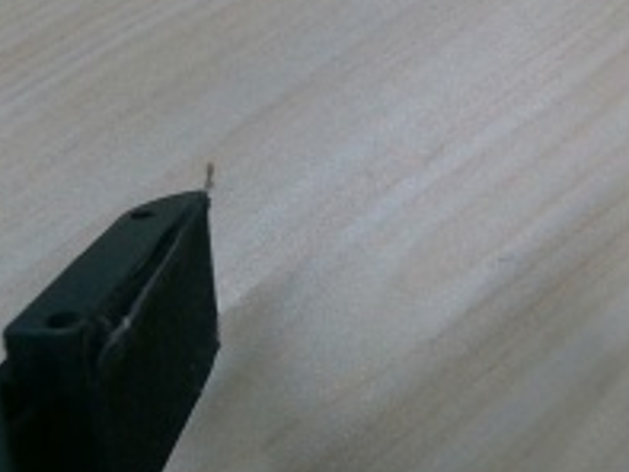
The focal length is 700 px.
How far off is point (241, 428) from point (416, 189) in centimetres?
5.0

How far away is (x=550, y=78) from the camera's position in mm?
132

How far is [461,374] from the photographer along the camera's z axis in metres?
0.114

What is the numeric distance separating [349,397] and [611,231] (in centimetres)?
5.5

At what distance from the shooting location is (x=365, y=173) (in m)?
0.128

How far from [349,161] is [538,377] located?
0.051 m

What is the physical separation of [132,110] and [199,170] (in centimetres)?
1.9

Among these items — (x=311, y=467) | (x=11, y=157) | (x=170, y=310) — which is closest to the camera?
(x=170, y=310)

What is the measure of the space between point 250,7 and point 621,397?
4.02 inches

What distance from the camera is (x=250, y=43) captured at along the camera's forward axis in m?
0.139

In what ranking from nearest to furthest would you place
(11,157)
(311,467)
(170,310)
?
(170,310) → (311,467) → (11,157)

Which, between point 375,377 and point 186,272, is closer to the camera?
point 186,272

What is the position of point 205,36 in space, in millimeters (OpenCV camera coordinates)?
(-22, -40, 141)

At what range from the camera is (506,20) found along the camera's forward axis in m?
0.137

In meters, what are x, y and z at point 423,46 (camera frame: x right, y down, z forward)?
(0.022, -0.038, 0.136)

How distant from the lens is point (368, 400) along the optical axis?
114 mm

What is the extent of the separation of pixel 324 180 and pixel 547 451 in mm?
60

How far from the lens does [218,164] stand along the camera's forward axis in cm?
13.1

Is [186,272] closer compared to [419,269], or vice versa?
[186,272]

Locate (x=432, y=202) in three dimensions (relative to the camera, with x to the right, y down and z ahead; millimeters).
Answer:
(22, -6, 125)

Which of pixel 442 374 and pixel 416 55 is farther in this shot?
pixel 416 55

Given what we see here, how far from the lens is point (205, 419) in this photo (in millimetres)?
115

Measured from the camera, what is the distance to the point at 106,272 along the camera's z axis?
0.075m
